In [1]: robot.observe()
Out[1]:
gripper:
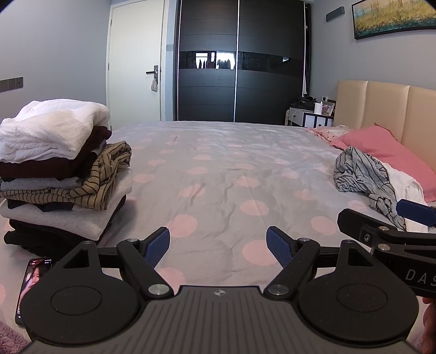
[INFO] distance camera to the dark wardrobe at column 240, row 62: 2.3 m
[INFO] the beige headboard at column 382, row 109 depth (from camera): 1.0 m
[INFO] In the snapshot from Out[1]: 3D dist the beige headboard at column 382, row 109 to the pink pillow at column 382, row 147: 0.5 m
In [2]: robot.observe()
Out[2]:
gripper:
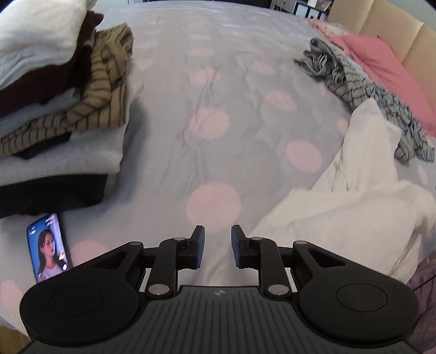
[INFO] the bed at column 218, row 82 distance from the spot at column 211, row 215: 0.3 m
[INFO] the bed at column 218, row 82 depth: 0.4 m
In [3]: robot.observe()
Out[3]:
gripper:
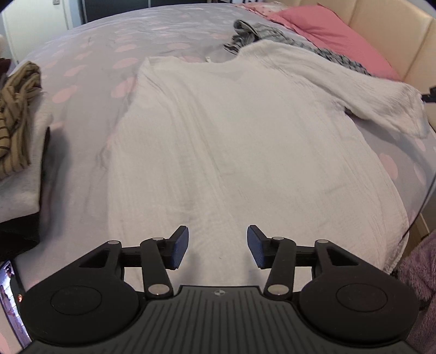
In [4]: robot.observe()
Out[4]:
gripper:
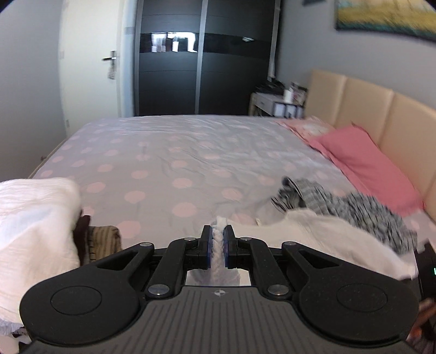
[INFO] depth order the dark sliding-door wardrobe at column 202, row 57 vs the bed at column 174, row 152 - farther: the dark sliding-door wardrobe
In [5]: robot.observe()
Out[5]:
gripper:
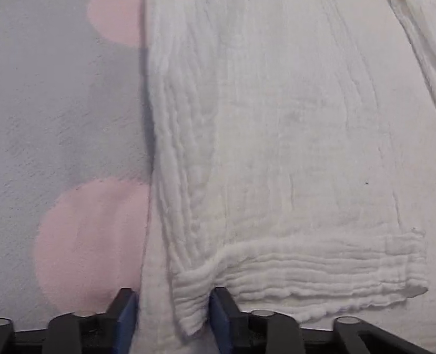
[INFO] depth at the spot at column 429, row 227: 0.2 m
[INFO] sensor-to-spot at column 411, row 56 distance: 0.3 m
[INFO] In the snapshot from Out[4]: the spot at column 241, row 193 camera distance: 0.7 m
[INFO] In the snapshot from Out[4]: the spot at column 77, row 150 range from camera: 0.9 m
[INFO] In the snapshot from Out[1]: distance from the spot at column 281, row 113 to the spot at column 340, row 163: 2.1 m
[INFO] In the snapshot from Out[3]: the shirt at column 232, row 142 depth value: 0.3 m
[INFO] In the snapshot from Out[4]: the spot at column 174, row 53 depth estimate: 2.0 m
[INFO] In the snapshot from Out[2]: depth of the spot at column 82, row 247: 0.2 m
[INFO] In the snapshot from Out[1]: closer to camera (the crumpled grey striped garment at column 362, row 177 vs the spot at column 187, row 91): the crumpled grey striped garment at column 362, row 177
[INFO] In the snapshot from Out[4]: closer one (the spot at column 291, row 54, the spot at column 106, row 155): the spot at column 106, row 155
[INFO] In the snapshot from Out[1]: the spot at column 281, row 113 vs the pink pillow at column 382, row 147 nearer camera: the pink pillow at column 382, row 147
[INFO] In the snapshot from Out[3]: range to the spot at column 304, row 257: 0.1 m
